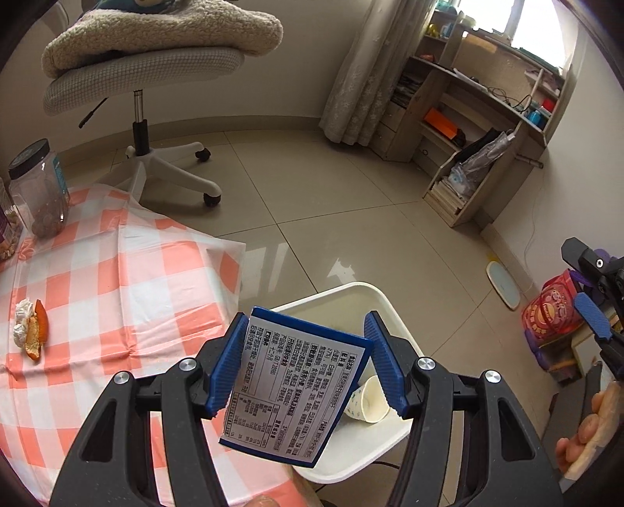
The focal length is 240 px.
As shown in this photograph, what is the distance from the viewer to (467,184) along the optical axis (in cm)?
95.2

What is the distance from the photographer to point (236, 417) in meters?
0.095

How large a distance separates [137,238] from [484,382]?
0.397 metres

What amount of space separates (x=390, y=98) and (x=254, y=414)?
151.1cm

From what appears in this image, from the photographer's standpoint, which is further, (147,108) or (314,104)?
(314,104)

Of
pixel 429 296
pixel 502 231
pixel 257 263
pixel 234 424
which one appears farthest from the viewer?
pixel 502 231

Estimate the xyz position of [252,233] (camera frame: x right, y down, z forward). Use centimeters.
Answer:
(-16.6, -7.4, 71.2)

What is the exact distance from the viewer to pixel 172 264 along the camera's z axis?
0.288 metres

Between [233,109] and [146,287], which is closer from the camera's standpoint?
[146,287]

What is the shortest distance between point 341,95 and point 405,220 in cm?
72.0

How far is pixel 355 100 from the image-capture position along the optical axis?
3.362 feet

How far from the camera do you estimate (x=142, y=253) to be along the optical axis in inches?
11.06

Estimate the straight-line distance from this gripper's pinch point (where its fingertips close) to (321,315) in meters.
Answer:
0.216

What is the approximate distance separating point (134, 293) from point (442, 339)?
78.1 cm

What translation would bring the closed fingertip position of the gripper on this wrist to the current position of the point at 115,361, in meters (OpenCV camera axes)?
(-0.216, 0.081, 0.057)

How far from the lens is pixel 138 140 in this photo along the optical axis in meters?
0.532

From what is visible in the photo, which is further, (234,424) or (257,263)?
(257,263)

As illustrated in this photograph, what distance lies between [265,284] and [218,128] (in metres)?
0.956

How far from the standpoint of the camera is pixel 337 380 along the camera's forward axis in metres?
0.098

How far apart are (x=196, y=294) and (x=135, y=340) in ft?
0.322

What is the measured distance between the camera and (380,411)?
0.330 metres

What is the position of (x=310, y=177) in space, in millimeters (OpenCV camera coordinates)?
(13, -350, 997)

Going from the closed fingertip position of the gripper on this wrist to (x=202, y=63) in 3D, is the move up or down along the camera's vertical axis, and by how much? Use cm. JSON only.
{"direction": "up", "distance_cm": 41.2}

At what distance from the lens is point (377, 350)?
0.314 ft

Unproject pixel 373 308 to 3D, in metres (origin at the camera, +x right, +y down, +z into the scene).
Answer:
(0.101, 0.077, 0.353)

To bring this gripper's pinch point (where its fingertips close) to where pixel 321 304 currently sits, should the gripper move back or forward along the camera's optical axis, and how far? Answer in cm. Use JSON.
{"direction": "forward", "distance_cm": 19.4}

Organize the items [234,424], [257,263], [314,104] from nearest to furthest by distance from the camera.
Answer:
[234,424] → [257,263] → [314,104]
